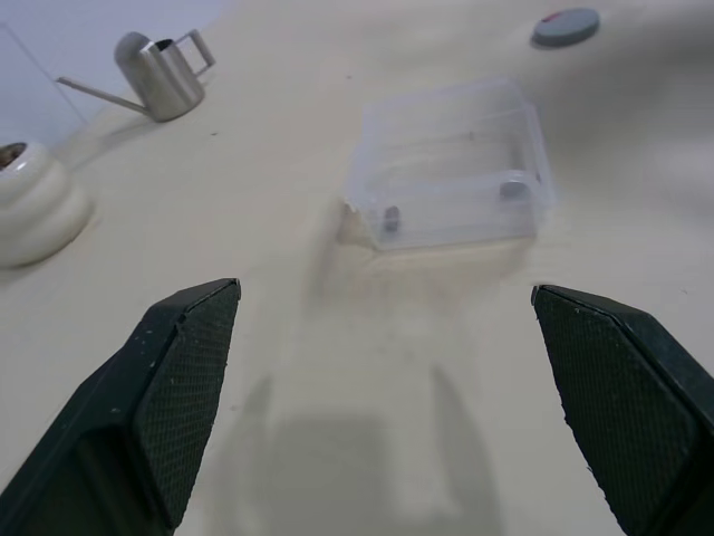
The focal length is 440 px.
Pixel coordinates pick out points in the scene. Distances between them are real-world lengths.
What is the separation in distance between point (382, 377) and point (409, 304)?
0.151 ft

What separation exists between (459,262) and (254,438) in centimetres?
14.2

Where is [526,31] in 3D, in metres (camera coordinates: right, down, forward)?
(0.163, -0.229, 0.419)

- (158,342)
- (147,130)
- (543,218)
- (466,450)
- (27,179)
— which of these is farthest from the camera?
(147,130)

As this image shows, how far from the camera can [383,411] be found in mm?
201

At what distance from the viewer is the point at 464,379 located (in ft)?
0.651

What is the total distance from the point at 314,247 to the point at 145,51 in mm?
354

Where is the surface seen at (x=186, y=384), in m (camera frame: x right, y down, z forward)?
(-0.028, 0.019, 0.072)

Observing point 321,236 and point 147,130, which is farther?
point 147,130

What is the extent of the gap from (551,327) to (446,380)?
0.113 meters

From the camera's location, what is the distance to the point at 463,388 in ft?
0.641

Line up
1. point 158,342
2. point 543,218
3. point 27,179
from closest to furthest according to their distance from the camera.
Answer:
point 158,342 < point 543,218 < point 27,179

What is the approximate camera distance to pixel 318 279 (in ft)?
0.919

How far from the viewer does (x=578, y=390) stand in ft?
0.274

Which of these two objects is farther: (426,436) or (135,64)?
(135,64)

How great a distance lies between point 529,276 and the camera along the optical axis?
0.226 metres

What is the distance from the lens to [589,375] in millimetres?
80

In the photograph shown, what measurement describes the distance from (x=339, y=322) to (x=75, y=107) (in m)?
0.606

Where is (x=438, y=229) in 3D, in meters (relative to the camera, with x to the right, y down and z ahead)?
(0.050, -0.024, 0.267)

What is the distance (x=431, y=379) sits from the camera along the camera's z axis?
204 mm

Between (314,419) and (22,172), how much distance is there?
35.0cm

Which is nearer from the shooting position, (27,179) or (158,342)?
(158,342)

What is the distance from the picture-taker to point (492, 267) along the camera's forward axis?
0.783 feet
